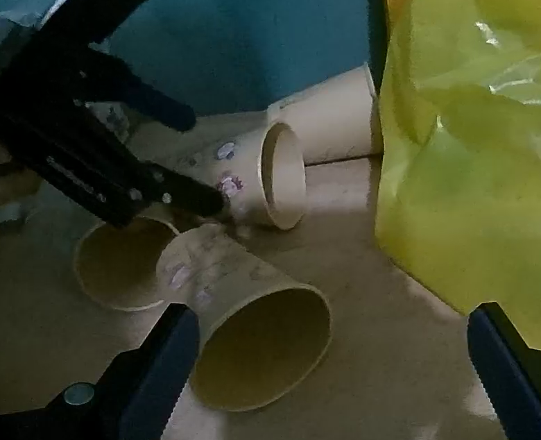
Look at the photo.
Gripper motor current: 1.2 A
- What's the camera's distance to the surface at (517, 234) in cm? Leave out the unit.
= 16.8
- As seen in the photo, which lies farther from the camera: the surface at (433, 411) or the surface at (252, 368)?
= surface at (252, 368)
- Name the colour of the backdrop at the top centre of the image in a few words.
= Dark teal blue.
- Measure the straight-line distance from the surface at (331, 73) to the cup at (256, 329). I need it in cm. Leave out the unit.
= 24.4
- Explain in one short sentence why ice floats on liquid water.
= Ice floats because it is less dense than liquid water.
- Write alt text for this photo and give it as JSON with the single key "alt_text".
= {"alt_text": "Several pale cups lying on their sides on a flat surface near a robot gripper, with crinkled yellow plastic to the right."}
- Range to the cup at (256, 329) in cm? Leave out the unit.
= 22.5
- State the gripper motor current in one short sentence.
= The gripper motor current is 1.2 A.
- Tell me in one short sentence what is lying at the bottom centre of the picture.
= It is a pale cup lying on its side with its open end facing the camera.
